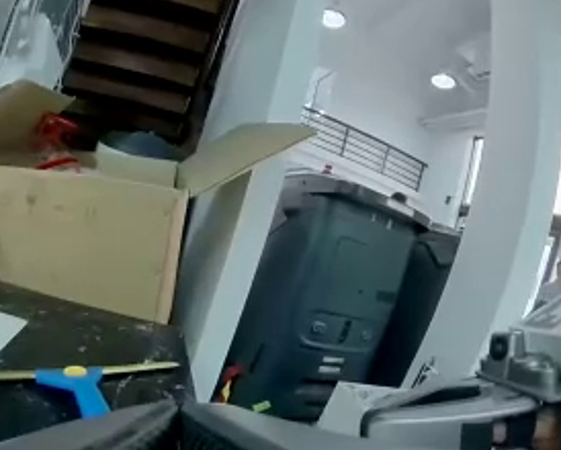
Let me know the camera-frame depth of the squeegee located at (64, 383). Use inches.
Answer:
10.2 inches
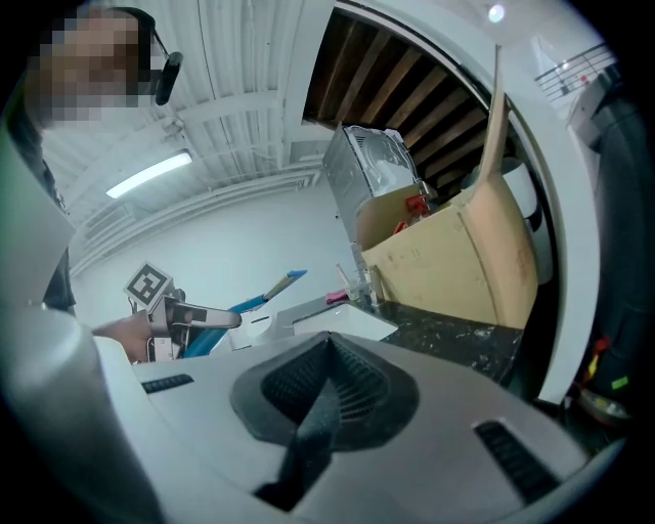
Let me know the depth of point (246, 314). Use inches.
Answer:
87.2 inches
